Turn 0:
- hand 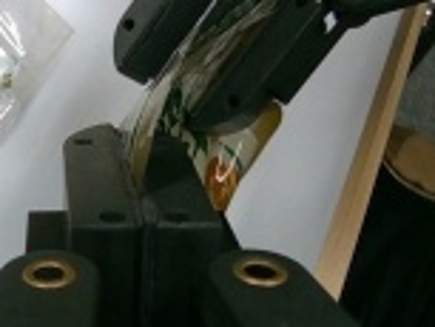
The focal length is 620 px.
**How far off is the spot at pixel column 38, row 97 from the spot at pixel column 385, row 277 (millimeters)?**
203

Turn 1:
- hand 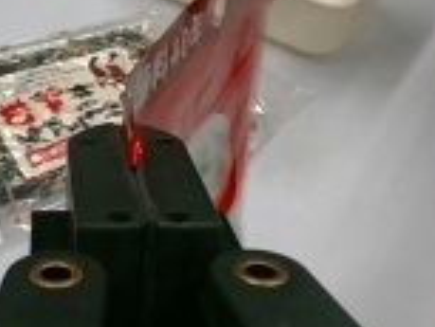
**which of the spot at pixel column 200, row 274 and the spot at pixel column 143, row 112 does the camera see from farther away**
spot at pixel column 143, row 112

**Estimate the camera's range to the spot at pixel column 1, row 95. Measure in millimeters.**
407

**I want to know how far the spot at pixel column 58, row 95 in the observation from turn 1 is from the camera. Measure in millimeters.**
416

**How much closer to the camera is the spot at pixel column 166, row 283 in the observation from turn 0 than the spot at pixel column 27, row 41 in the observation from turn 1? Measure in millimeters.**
371

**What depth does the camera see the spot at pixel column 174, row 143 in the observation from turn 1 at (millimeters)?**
122

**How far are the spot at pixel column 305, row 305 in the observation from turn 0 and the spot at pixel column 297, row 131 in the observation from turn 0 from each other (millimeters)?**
252

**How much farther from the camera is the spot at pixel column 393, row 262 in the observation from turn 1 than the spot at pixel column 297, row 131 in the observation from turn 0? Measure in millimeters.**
69

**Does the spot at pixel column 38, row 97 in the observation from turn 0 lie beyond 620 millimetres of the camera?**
no

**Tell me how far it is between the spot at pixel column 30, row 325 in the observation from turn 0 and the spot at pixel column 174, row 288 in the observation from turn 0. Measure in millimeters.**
26

